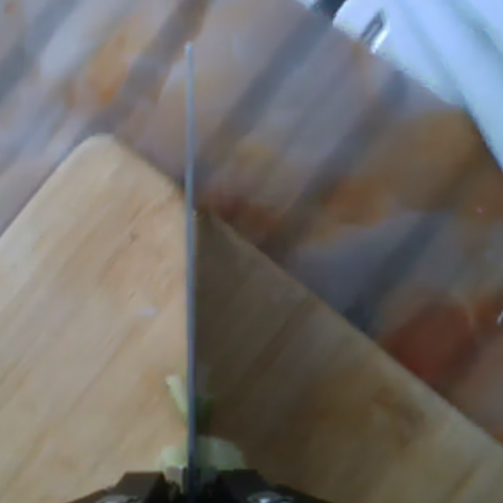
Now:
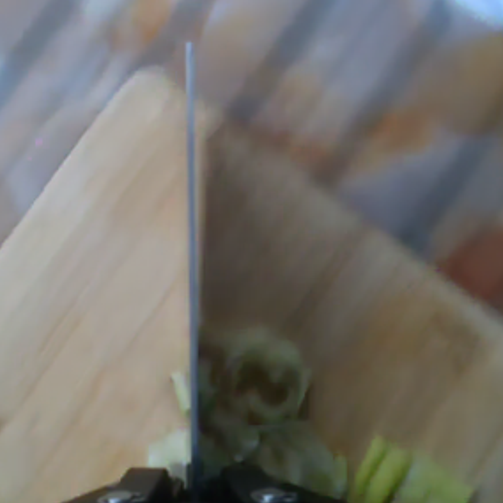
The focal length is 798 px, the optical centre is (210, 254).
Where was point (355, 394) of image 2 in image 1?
[292, 468]
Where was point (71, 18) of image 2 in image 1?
[32, 73]
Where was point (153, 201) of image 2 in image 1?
[100, 264]
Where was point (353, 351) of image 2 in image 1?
[293, 425]
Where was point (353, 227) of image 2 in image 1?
[299, 300]
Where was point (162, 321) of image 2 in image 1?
[103, 385]
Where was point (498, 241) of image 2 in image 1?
[446, 318]
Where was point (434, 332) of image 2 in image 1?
[375, 409]
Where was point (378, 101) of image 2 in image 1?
[333, 172]
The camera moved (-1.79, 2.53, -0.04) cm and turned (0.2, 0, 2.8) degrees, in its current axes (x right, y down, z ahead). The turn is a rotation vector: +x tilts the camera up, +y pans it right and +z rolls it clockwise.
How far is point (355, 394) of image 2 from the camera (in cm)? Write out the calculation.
Match in image 1: (292, 468)
Lens distortion: small
Corrected for the turn = (292, 468) rotated by (-0.2, 0, -2.8) degrees = (303, 467)
Shift in y = 467 - 394 = 73 px
Pixels from centre = 467 - 254 = 213 px
Depth = (focal length * move down - pixels from centre * move ahead) / shift = (798 * 2.53 - 213 * (-0.04)) / 73 = (2018.94 - (-8.52)) / 73 = 2027.46 / 73 = 27.8 cm
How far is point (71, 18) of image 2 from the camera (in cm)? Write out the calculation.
Match in image 1: (32, 73)
Lens distortion: small
Corrected for the turn = (32, 73) rotated by (-0.2, 0, -2.8) degrees = (24, 85)
Shift in y = 85 - 18 = 67 px
Pixels from centre = 85 - 254 = -169 px
Depth = (focal length * move down - pixels from centre * move ahead) / shift = (798 * 2.53 - (-169) * (-0.04)) / 67 = (2018.94 - 6.76) / 67 = 2012.18 / 67 = 30.0 cm
